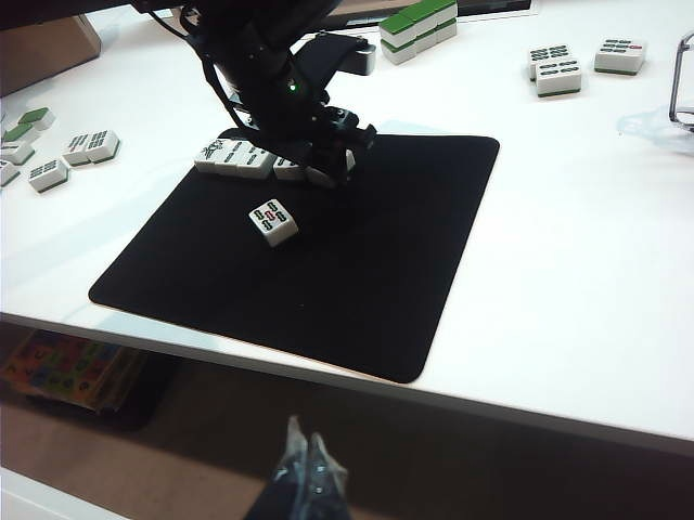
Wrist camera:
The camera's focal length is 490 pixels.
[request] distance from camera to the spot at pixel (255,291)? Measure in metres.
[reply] Estimated at 0.458 metres.
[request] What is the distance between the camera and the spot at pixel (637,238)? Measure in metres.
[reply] 0.394 metres.
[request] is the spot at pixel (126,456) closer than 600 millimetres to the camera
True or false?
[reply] False
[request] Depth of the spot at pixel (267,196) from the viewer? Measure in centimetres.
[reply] 54.7 centimetres from the camera.
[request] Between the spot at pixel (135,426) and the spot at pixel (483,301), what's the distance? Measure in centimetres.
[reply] I get 122.4 centimetres.
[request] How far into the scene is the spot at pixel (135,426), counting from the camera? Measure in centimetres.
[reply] I'd say 131.9 centimetres.
